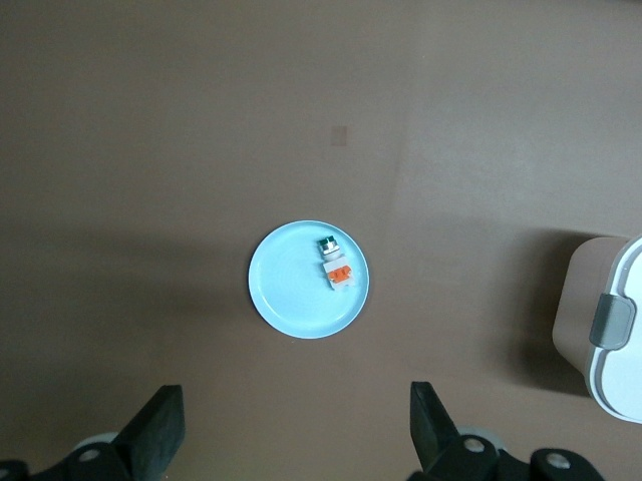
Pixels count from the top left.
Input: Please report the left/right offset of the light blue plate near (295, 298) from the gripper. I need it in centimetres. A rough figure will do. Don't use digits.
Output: four centimetres left
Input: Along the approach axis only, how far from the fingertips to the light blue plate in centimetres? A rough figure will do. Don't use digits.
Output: forty-four centimetres
